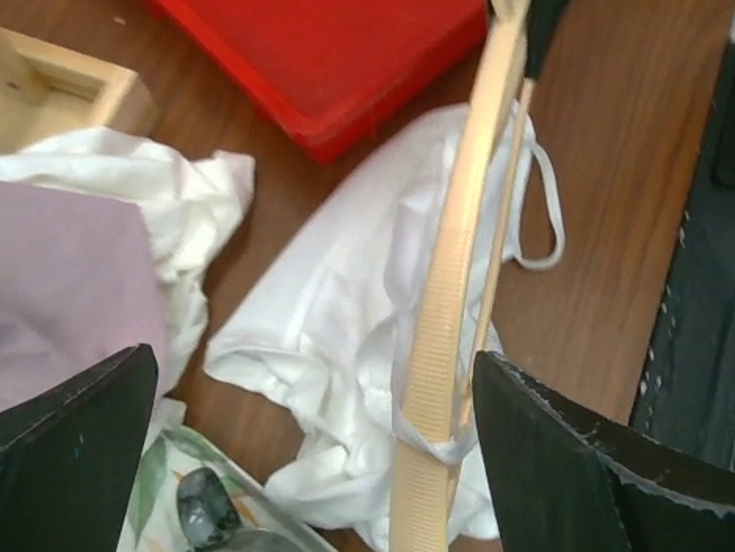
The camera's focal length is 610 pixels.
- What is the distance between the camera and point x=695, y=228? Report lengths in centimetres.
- The range from the camera to point x=695, y=228 is 44 cm.
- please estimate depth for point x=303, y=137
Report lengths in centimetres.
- Looking through the camera, point x=303, y=137 is about 38 cm away.
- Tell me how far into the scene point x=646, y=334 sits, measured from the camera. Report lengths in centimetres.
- The depth of point x=646, y=334 is 42 cm.
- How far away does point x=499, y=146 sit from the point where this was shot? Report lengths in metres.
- The z-distance from the camera to point x=499, y=146 is 0.24 m.
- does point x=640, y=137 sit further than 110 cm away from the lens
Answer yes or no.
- no
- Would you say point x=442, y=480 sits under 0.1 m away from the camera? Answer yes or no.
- no
